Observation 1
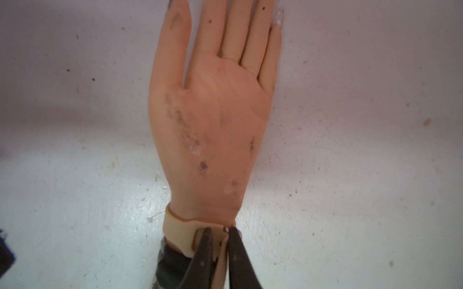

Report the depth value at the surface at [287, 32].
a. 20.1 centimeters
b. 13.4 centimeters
b
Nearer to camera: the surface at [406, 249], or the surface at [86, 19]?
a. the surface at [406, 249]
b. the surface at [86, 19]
b
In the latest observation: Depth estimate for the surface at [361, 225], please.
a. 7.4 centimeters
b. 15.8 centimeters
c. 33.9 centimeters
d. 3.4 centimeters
b
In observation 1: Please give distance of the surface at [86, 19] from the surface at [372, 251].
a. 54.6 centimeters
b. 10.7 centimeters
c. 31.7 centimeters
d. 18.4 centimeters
c
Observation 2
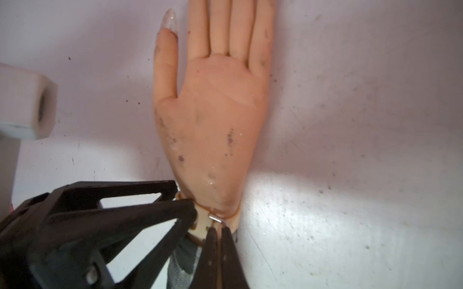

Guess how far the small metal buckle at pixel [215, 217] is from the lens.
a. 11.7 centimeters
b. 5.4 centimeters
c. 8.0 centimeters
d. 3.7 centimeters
a
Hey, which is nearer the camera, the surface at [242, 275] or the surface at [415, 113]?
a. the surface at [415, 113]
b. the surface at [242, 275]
b
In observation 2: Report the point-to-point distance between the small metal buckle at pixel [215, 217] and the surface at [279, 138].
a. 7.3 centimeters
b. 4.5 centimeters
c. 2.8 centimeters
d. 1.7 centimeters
a
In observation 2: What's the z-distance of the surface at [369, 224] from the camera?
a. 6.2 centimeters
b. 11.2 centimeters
b
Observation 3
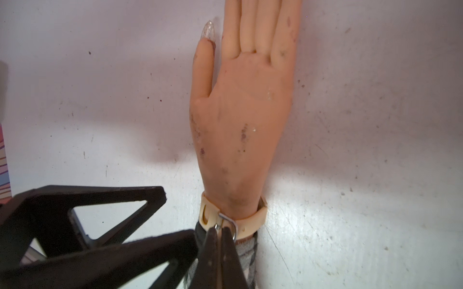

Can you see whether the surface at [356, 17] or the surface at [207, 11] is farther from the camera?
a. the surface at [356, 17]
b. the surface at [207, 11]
b
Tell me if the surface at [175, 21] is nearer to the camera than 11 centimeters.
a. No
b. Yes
a
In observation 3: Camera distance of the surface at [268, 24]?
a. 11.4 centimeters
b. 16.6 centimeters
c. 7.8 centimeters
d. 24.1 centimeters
a
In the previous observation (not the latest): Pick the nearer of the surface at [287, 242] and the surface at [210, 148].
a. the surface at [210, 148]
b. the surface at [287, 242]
a
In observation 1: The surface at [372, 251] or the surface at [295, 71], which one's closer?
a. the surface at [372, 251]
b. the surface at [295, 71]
b
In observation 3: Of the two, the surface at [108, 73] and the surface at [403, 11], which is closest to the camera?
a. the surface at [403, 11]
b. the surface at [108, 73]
a
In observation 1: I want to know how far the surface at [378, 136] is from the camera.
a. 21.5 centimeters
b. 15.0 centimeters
b
